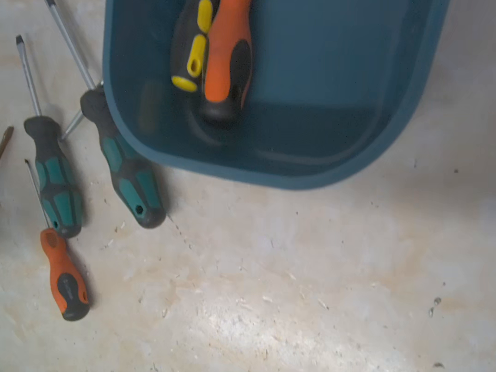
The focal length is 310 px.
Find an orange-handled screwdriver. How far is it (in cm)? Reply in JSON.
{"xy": [228, 76], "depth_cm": 18.4}
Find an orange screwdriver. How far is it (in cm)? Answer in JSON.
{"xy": [67, 282], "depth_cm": 27.5}
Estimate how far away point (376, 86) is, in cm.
17.8
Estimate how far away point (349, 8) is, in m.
0.180
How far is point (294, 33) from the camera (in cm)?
19.3
